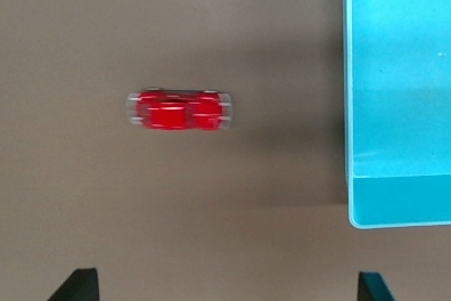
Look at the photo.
[INFO] the toy @ x=153, y=108 longest dimension (centimeters): 12.8
